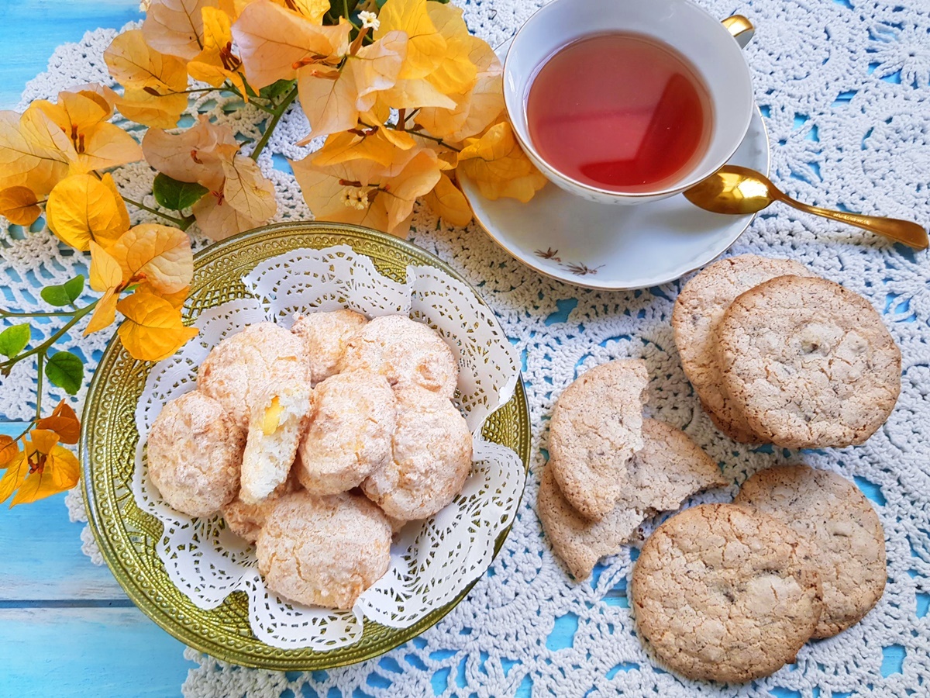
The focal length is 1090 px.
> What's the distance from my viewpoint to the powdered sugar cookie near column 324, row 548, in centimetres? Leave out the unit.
45.8
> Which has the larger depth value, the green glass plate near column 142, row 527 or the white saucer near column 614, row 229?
white saucer
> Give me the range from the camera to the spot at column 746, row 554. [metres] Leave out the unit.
0.522
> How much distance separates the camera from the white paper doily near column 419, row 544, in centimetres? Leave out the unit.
49.6
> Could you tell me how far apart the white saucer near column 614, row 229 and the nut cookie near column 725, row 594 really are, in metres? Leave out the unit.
0.188
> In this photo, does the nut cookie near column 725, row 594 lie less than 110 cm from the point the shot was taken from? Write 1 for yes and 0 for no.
1
